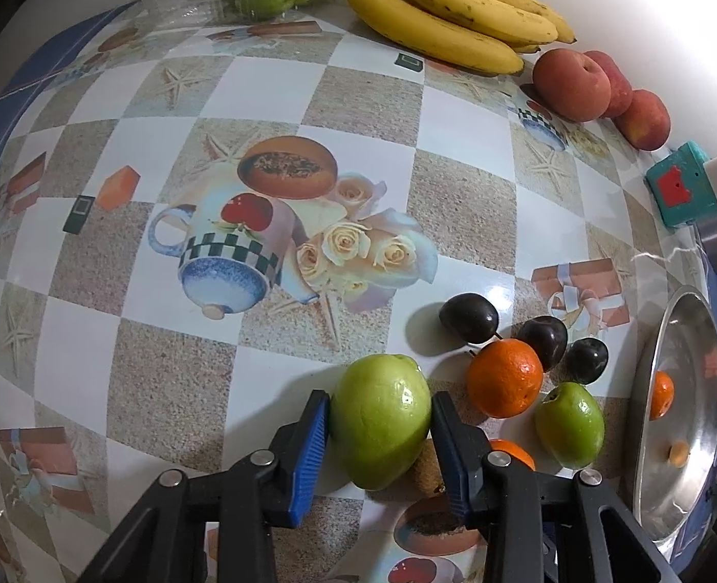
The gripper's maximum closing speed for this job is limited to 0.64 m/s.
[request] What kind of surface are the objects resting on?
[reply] A table with a checkered, printed covering
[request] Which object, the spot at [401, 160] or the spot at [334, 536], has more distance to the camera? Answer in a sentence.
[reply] The farther one is the spot at [401, 160].
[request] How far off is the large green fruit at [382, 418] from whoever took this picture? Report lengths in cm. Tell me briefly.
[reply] 9.5 centimetres from the camera.
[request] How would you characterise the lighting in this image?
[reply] Bright, with visible shadows and glare
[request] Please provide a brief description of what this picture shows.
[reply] A black two-fingered gripper is positioned around a green fruit on a covered table, with bananas, peach-like fruits, small orange fruits, dark oval fruits and a metal dish nearby.
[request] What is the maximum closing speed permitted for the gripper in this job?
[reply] 0.64 m/s
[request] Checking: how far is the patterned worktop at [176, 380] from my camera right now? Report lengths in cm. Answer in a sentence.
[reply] It's about 11.9 centimetres away.
